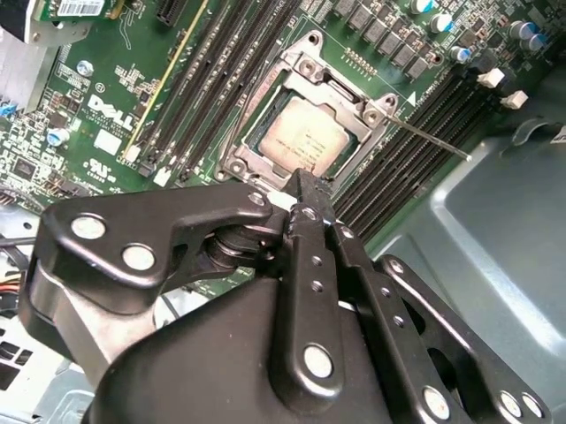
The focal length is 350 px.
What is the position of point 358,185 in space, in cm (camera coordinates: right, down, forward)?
(4.9, -1.6, 22.4)

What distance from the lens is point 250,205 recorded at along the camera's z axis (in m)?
0.109

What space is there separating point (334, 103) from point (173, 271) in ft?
0.450

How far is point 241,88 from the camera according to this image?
19.3cm

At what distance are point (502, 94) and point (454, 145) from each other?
3.9 cm

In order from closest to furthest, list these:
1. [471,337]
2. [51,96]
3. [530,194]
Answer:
[471,337] → [530,194] → [51,96]

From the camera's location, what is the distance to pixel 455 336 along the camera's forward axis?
0.098 meters

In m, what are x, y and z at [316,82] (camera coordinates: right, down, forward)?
(0.019, -0.071, 0.193)

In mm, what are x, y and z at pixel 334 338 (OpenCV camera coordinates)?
(11, 26, 70)

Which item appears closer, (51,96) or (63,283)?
(63,283)

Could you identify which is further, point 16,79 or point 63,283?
point 16,79

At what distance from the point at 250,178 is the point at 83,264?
15.9 centimetres

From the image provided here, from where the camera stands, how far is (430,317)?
104mm

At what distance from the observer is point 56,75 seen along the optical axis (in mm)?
189

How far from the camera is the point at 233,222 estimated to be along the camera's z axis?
0.102 metres

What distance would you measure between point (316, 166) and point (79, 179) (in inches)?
5.87

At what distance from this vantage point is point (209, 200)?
0.100 m

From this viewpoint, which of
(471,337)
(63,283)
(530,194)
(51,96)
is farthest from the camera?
(51,96)

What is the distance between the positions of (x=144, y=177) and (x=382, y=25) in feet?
0.531

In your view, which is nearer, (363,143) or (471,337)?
(471,337)

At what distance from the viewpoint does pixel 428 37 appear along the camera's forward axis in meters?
0.185

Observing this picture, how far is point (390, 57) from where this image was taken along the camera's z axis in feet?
0.618

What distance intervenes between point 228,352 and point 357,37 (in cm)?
17.5
